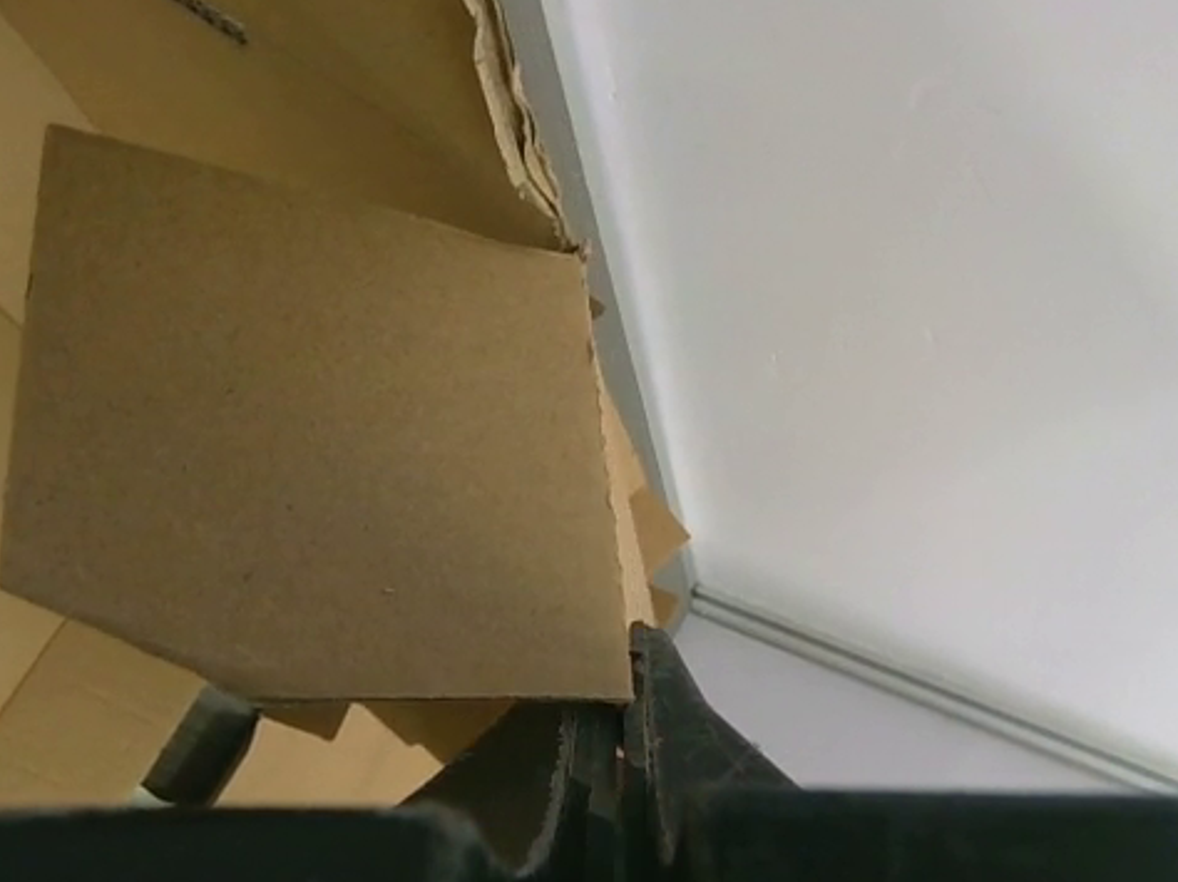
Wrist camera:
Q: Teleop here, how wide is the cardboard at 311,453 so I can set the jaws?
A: ~6.5cm
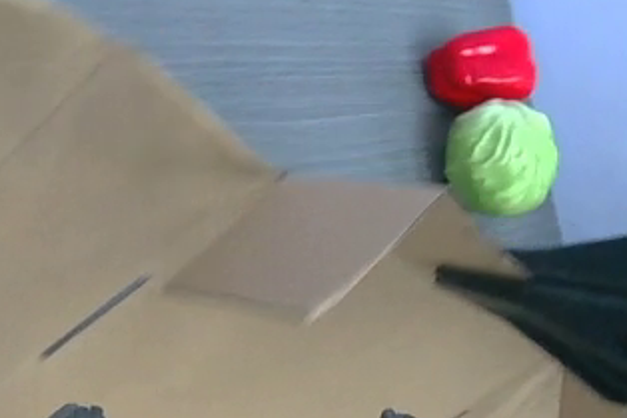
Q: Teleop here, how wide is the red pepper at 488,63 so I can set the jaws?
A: ~5.6cm
